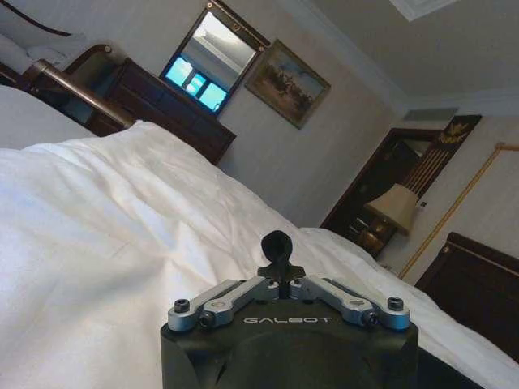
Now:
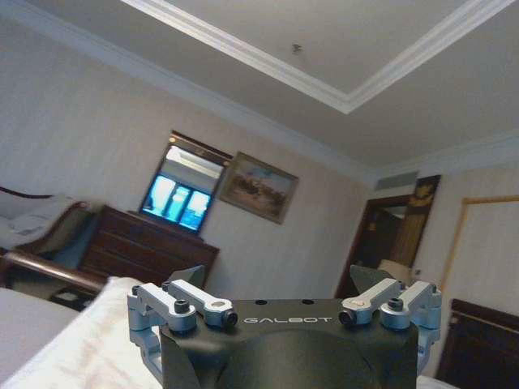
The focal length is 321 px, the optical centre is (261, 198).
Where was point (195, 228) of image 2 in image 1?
[214, 110]
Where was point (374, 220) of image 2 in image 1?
[391, 150]
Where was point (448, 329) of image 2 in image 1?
[438, 256]
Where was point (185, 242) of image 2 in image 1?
[203, 120]
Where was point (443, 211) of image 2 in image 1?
[471, 152]
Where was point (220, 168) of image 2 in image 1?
[254, 54]
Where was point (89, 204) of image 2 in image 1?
[113, 50]
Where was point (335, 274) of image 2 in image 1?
[337, 192]
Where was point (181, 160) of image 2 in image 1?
[214, 32]
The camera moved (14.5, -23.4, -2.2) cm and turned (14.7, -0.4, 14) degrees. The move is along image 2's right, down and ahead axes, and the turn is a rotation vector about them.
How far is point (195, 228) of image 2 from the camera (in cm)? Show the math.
In image 1: (214, 110)
Lens distortion: small
Without the rotation = (214, 110) rotated by (-14.7, 0.4, -14) degrees = (208, 207)
Disparity in y = 207 - 228 = -21 px
Pixels from centre = 207 - 198 = 9 px
Depth = (focal length × move down - pixels from centre × move ahead) / disparity = (321 × (-23.4) - 9 × (-2.2)) / (-21) = (-7511.4 - (-19.8)) / (-21) = -7491.6 / (-21) = 356.7 cm
